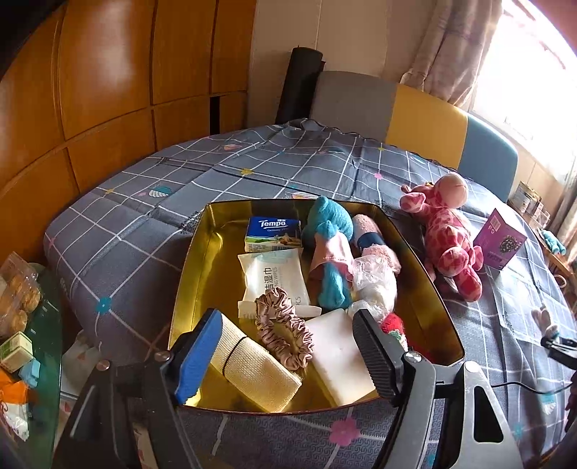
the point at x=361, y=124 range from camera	83.9 cm
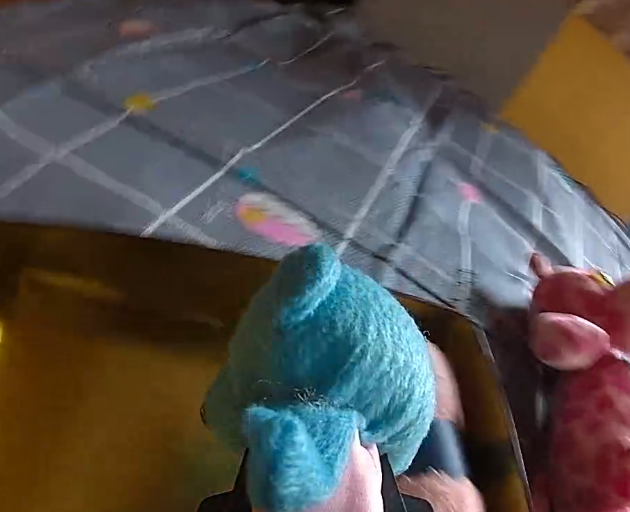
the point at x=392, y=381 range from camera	10.8 cm
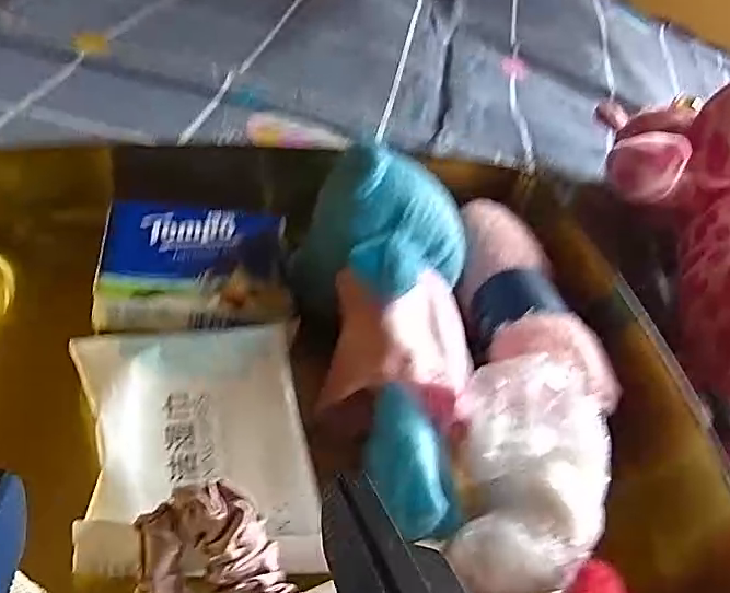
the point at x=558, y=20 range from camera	68.3 cm
